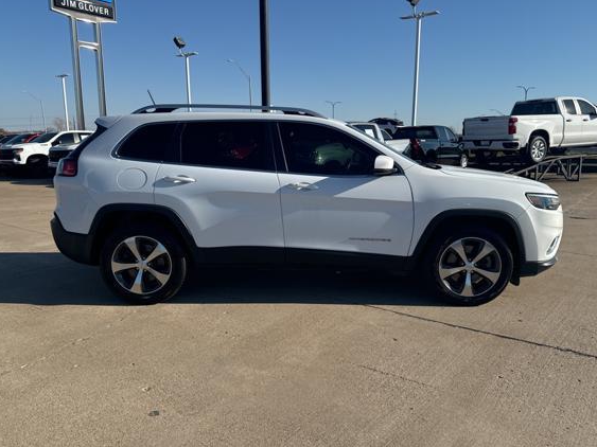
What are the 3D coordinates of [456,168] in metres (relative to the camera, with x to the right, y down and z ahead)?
(1.50, -0.52, 4.71)

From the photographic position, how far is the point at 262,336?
3888 millimetres

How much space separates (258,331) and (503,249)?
224 centimetres

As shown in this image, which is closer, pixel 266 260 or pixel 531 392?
pixel 531 392

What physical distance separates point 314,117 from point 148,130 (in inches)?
59.4

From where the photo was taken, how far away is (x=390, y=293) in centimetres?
487

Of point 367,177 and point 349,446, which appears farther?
point 367,177

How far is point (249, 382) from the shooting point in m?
3.18

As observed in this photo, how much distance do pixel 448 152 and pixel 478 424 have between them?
15988 millimetres

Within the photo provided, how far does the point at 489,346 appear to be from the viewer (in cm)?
370

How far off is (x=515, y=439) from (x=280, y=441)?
124cm

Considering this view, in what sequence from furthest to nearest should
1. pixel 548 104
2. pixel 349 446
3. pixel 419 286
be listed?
pixel 548 104
pixel 419 286
pixel 349 446

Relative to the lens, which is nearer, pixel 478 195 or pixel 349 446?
pixel 349 446

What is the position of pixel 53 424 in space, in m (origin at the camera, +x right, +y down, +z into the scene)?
(-1.36, 1.11, 2.74)

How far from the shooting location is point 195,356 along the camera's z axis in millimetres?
3561

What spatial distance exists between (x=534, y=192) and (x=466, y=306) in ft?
3.88

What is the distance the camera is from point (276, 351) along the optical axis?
11.9 feet

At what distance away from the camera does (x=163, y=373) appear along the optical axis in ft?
10.9

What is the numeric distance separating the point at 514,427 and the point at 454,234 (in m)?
1.94

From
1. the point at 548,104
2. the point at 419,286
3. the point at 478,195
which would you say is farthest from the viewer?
the point at 548,104

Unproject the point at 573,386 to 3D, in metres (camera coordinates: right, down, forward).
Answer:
(1.74, 1.03, 3.12)

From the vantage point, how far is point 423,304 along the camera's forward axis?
4.57 metres

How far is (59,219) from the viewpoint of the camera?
4605 millimetres
